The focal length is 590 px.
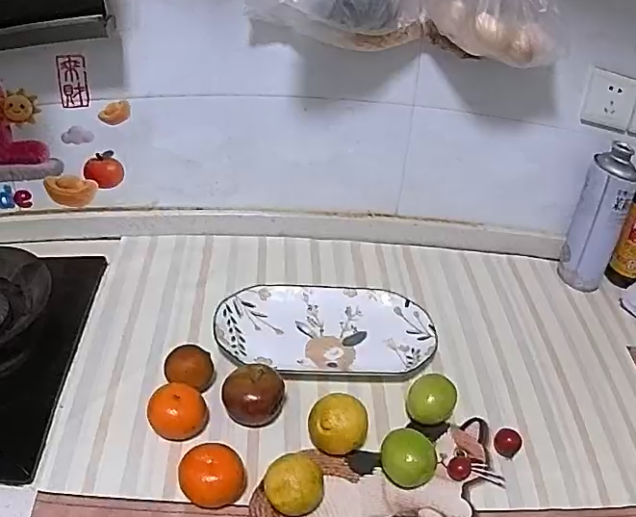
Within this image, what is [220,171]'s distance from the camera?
865 mm

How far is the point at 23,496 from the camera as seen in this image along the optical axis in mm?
507

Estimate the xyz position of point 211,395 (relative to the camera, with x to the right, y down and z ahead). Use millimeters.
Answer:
(-120, 154, 648)

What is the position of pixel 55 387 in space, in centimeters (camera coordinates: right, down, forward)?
(-30.6, 14.4, 62.9)

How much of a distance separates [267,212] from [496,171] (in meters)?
0.362

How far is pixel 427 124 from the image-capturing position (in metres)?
0.838

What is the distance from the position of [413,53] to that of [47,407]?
650 mm

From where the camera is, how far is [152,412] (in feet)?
1.902

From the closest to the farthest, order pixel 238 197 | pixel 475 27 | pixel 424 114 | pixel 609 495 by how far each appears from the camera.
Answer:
pixel 609 495
pixel 475 27
pixel 424 114
pixel 238 197

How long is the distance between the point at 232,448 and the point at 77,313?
30.3cm

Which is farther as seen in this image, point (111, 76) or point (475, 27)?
point (111, 76)

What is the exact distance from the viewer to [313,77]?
78.7 cm

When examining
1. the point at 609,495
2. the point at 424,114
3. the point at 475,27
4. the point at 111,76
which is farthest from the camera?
the point at 424,114

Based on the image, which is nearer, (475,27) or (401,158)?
(475,27)

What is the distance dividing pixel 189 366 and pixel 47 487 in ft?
0.660

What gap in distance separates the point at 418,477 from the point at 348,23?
1.619 ft

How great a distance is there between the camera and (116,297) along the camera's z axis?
77.4cm

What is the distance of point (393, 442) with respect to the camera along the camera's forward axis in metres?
0.571

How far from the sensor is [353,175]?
2.901 feet

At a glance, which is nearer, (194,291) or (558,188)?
(194,291)

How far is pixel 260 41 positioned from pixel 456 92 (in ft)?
0.911

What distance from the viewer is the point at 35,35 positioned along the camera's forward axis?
2.046 ft

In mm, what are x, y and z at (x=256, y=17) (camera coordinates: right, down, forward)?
(-66, -311, 711)
